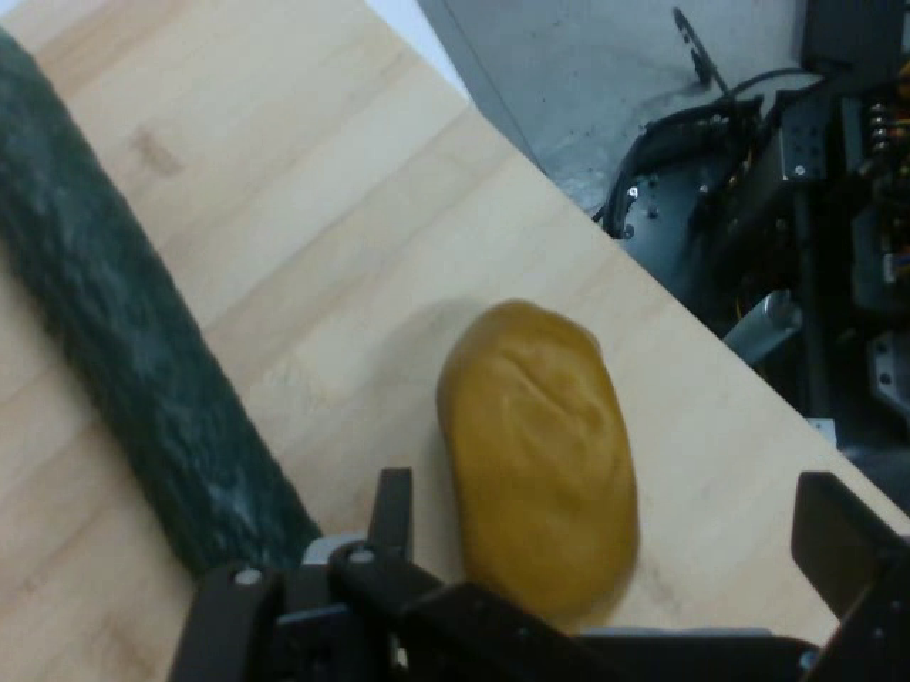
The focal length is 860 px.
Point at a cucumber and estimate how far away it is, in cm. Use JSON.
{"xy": [128, 370], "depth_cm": 23.9}
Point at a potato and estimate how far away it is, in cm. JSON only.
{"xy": [539, 441], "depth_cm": 21.9}
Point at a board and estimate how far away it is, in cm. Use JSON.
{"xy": [312, 185], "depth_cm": 29.4}
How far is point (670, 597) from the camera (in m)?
0.265
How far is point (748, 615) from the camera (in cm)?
26.4
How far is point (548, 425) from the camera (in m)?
0.220
